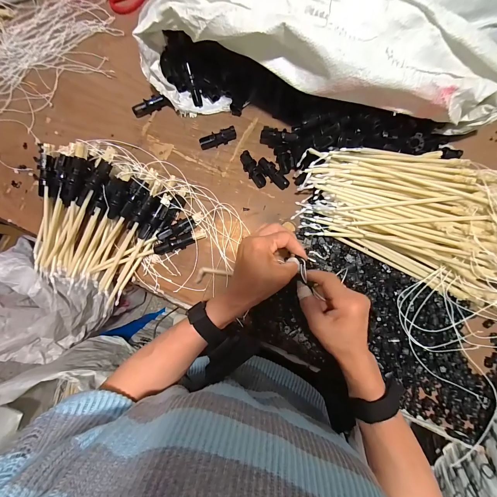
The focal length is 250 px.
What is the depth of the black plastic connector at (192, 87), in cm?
46.6
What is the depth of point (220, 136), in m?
0.454
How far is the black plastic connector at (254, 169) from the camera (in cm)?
44.9
